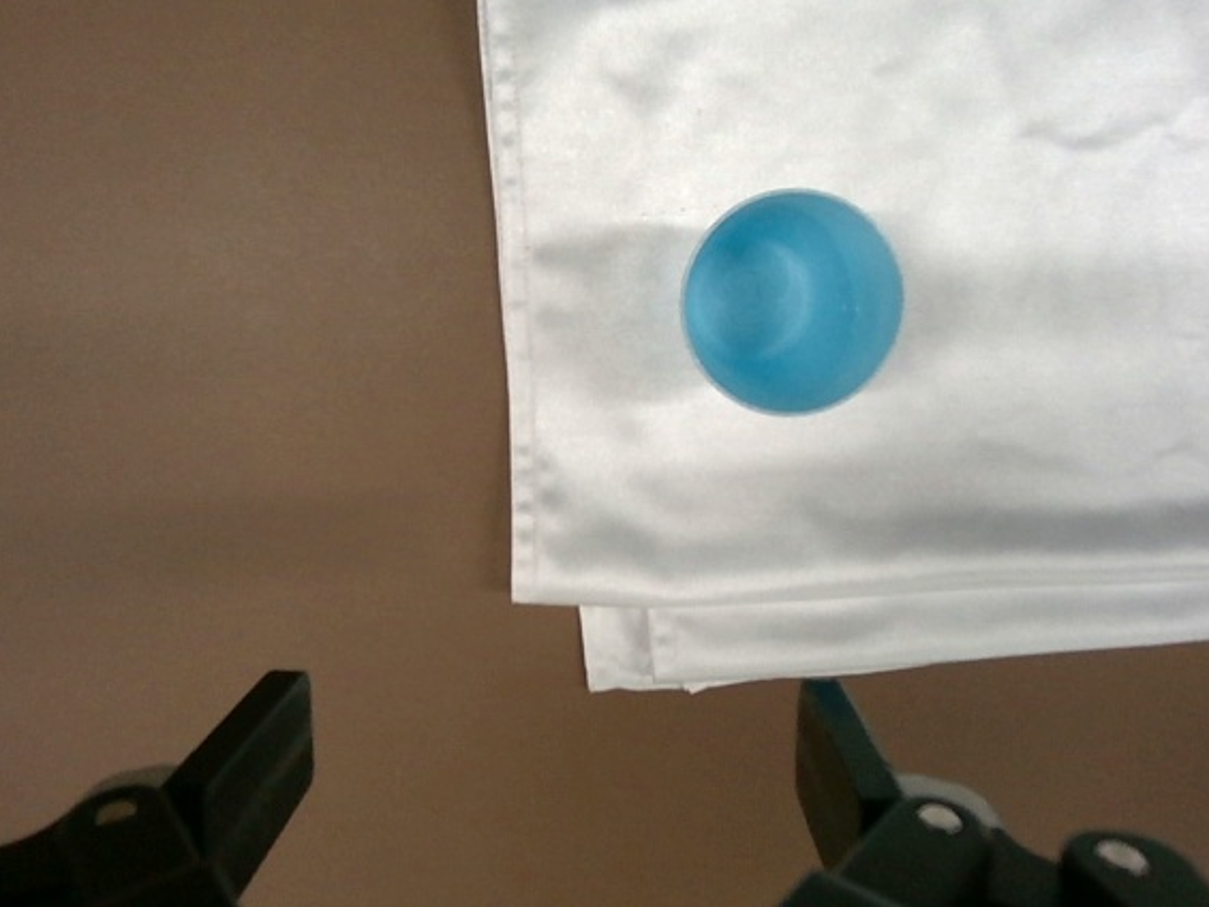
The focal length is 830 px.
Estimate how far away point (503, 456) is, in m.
0.37
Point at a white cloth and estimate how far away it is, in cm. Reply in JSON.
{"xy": [1026, 71], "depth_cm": 34.6}
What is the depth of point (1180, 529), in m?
0.37
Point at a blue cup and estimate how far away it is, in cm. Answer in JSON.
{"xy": [794, 281], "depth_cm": 35.7}
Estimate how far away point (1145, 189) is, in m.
0.35
